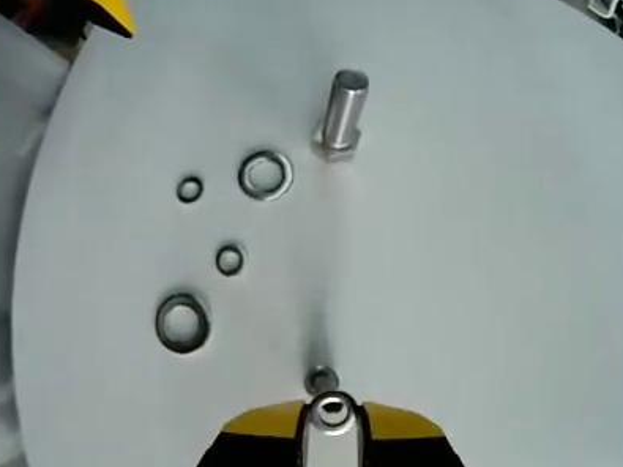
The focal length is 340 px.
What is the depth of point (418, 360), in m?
0.191
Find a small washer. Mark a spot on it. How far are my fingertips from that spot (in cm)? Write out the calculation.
Where the fingertips would meet: at (327, 411), depth ~ 12.5 cm
Small washer: at (265, 156), depth ~ 21.0 cm
Ahead = object depth - fingertip depth = 21.0 - 12.5 = 8.5 cm
Right of the fingertips ~ -3.8 cm
Down from the fingertips ~ -12.8 cm
Total distance = sqrt(ahead**2 + right**2 + down**2) = sqrt(8.5**2 + (-3.8)**2 + (-12.8)**2) = 15.8 cm
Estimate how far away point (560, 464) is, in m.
0.180
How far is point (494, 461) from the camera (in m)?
0.179
